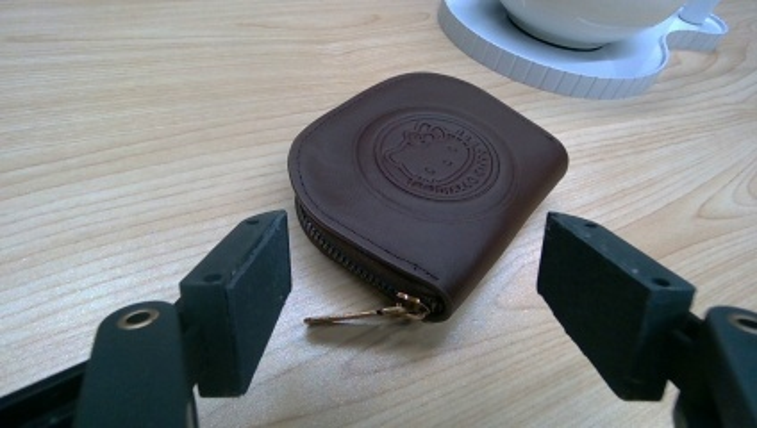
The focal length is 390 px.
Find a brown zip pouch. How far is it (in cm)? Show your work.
Location: (427, 170)
Edges: (305, 129), (487, 271)
Size in pixels = √((487 − 305)² + (271 − 129)²) = 231 px
Physical size ≈ 8.5 cm
Depth = focal length × physical size ÷ size in pixels = 390 × 8.5 ÷ 231 = 14.4 cm
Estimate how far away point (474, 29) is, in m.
0.257
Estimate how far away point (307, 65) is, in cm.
22.7
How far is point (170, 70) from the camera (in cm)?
20.5
